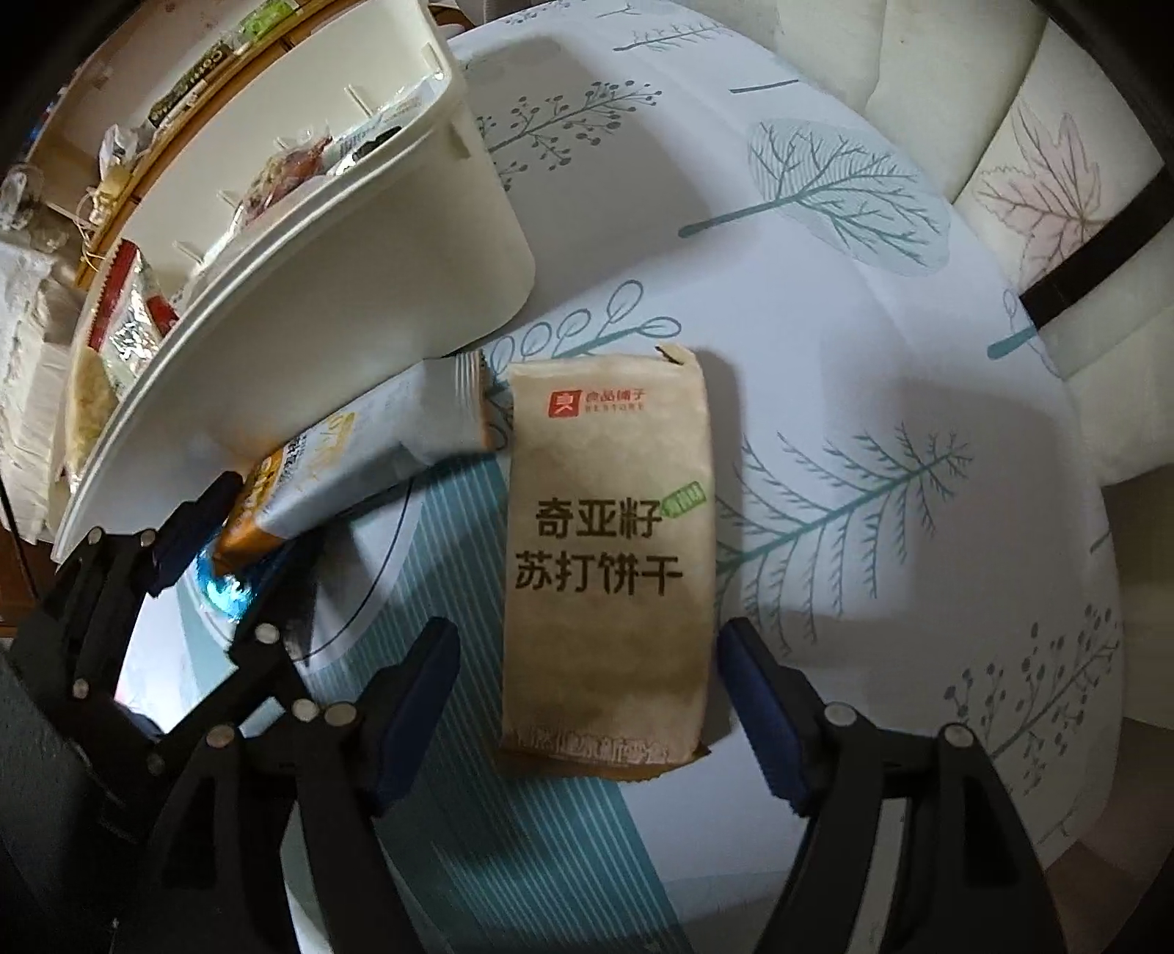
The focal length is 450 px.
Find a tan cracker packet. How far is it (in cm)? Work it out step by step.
Location: (609, 561)
Edges: (507, 558), (714, 563)
Span in the image = √((714 - 507)² + (563 - 558)²) = 207 px
Physical span ≈ 5.6 cm
Depth = focal length · physical span / span in the image = 450 · 5.6 / 207 = 12.2 cm
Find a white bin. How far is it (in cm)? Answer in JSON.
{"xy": [405, 260], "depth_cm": 8.9}
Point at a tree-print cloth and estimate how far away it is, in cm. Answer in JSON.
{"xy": [915, 541], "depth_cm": 11.1}
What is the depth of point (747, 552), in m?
0.123
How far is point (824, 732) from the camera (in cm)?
7.0
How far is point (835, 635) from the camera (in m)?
0.114
